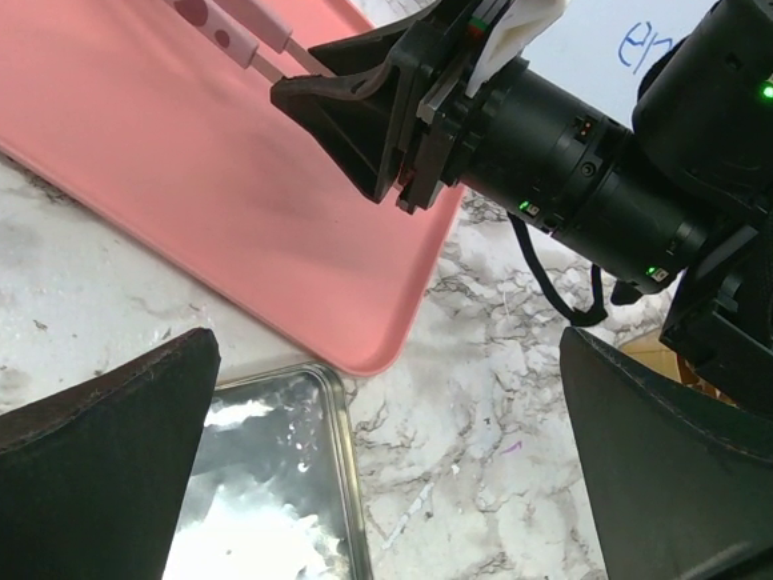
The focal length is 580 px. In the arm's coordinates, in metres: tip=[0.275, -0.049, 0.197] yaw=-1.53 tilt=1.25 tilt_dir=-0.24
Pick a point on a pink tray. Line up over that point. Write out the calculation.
Pink tray: at (19, 34)
Spot straight below the gripper: (161, 383)
Error right in the image ≈ -0.085 m
Error up in the image ≈ 0.157 m
Image right, in the arm's axes = (cos(yaw), sin(yaw)) = (cos(-1.53), sin(-1.53)) = (0.041, -0.999)
Image up, in the arm's axes = (-sin(yaw), cos(yaw)) = (0.999, 0.041)
Move = error right × image right + error up × image up = -0.085 × (0.041, -0.999) + 0.157 × (0.999, 0.041) = (0.153, 0.091) m
Target = tip + move = (0.275, -0.049) + (0.153, 0.091) = (0.428, 0.042) m
Distance to move = √(0.153² + 0.091²) = 0.178 m
Lined up before the move (within 0.02 m)? 0.178 ≥ 0.02, so no
